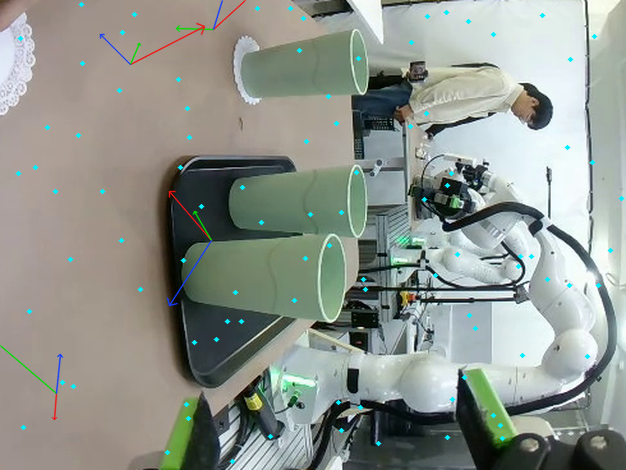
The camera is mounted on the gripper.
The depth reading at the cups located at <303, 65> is 0.572 m.
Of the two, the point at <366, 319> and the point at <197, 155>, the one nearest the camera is the point at <197, 155>.
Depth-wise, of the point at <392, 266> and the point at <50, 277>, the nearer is the point at <50, 277>.
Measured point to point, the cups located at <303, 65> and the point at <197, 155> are 0.183 m apart.
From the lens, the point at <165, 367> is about 0.456 m away.
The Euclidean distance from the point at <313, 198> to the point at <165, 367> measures 0.243 m.
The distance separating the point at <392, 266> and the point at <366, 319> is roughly 0.347 m.
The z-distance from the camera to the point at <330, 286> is 0.480 m.
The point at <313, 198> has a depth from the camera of 0.513 m.
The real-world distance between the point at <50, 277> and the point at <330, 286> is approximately 0.275 m.
